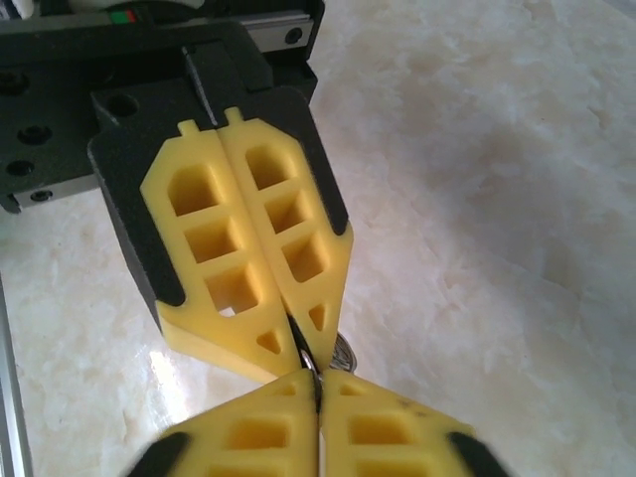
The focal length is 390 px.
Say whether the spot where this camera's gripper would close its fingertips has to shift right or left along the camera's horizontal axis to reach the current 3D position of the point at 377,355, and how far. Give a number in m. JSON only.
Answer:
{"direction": "right", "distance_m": 0.046}

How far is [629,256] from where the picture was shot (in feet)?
1.016

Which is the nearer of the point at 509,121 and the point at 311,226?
the point at 311,226

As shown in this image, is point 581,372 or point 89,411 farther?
point 89,411

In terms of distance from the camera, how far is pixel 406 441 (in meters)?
0.067

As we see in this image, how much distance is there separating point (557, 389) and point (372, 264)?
166 mm

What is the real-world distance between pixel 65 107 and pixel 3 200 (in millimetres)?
42

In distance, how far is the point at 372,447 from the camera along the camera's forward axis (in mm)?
60

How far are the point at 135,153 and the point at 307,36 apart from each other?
0.252 ft

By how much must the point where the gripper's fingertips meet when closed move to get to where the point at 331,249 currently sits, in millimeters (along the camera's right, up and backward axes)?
(3, 33, -7)

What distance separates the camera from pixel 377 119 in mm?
405

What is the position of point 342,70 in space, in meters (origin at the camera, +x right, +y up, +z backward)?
(0.027, 0.195, -0.440)

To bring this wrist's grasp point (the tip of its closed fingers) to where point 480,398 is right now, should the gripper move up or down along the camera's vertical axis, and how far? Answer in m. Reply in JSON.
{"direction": "down", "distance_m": 0.080}

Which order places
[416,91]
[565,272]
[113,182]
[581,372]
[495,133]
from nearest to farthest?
[113,182], [581,372], [565,272], [495,133], [416,91]

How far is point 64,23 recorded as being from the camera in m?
0.085

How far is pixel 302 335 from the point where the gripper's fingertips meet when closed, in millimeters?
14

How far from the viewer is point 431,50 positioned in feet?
1.414

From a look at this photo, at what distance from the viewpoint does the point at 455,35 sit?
0.435 m

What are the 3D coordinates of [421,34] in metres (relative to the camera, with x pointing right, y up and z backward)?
(0.119, 0.239, -0.444)

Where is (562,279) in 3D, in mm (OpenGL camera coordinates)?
(196, -30, -311)

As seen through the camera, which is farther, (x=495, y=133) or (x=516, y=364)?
(x=495, y=133)

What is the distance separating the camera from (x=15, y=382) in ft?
1.149

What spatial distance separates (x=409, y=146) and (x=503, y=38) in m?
0.174

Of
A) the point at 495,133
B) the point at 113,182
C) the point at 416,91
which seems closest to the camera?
the point at 113,182

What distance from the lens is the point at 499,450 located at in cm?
27.1

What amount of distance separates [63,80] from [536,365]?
326mm
